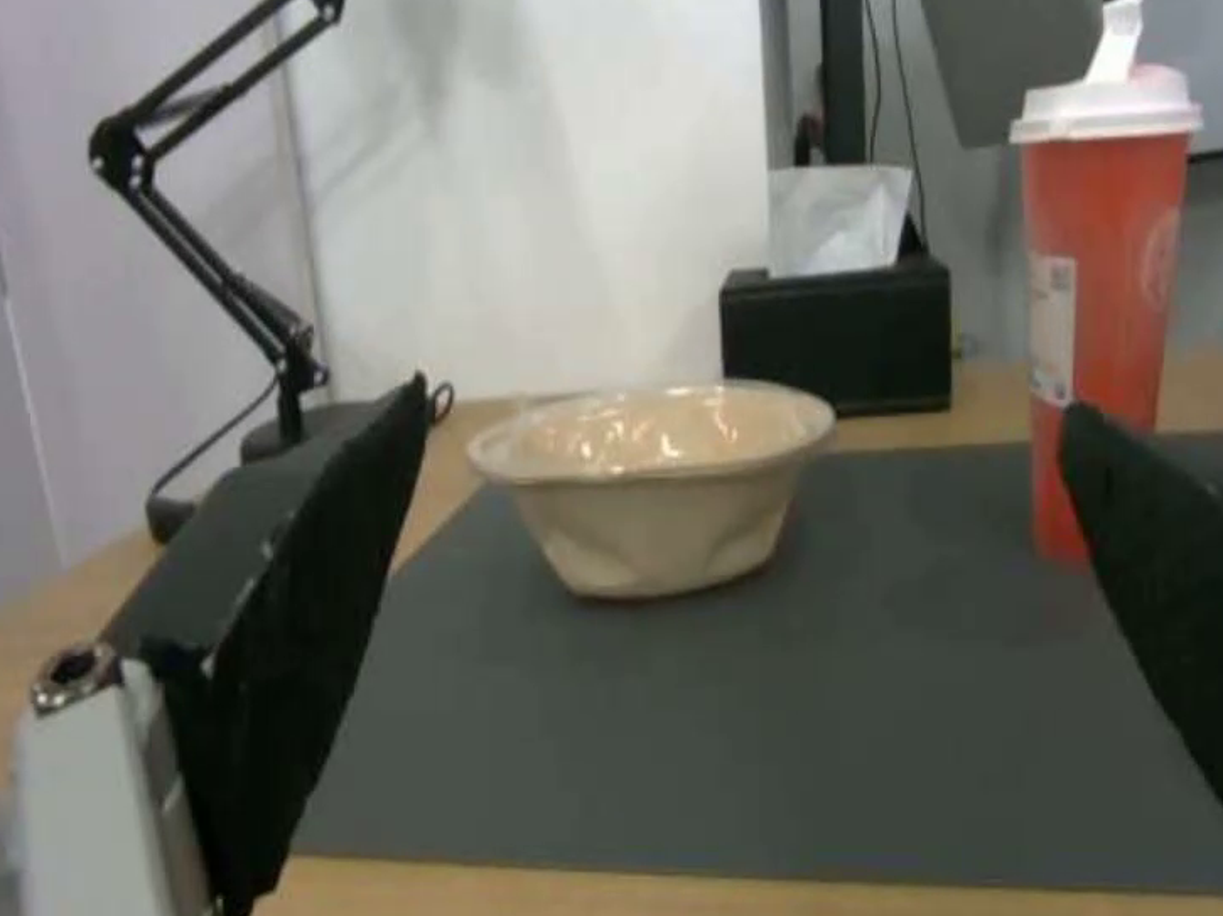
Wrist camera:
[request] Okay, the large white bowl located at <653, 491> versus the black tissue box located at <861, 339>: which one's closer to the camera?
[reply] The large white bowl.
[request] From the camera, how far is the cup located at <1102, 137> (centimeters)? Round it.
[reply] Roughly 38 centimeters.
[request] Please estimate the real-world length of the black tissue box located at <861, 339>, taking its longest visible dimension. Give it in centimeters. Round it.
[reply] Roughly 20 centimeters.
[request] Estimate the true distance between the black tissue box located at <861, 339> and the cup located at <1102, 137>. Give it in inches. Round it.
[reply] Roughly 13 inches.
